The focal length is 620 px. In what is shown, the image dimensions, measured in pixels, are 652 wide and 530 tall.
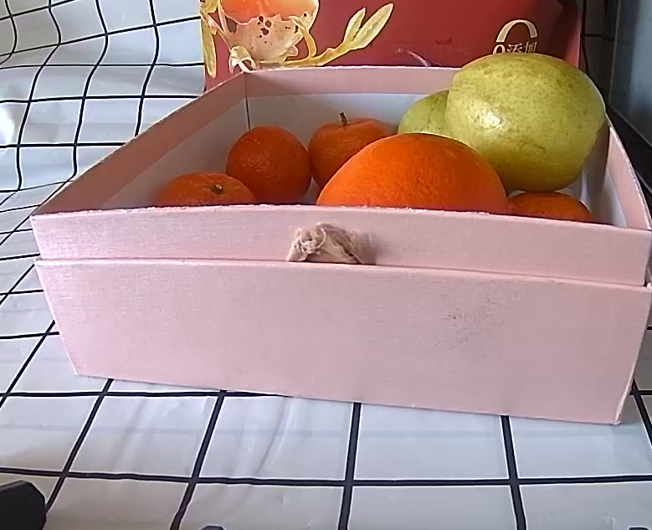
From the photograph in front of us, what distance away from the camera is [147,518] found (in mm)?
165

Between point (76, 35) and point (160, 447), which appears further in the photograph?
point (76, 35)

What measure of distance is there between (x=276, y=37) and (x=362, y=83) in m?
0.066

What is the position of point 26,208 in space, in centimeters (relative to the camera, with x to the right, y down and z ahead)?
(-21.2, -4.8, 40.6)

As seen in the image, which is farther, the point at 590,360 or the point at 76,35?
the point at 76,35

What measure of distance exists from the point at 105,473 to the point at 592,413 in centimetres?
15.6

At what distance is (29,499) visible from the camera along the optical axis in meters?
0.157

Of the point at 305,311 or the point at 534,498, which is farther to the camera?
the point at 305,311

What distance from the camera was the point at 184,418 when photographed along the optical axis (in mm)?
202

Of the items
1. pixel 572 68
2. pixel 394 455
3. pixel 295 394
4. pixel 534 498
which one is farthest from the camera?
pixel 572 68

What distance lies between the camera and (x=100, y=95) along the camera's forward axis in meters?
0.452

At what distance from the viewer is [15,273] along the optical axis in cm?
31.9

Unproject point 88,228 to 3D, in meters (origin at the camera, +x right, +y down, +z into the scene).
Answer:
(-0.077, -0.014, 0.193)

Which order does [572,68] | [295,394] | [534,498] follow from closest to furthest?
[534,498] → [295,394] → [572,68]

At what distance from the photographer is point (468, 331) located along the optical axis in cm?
17.3

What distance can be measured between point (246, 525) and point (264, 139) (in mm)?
205

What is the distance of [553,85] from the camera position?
22.5cm

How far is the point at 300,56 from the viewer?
361 mm

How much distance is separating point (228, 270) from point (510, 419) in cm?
9.8

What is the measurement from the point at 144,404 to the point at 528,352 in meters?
0.131

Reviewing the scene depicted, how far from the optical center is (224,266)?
18.4 centimetres

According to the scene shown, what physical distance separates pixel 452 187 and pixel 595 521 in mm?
110

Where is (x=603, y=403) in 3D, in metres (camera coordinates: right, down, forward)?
(0.084, 0.040, 0.172)
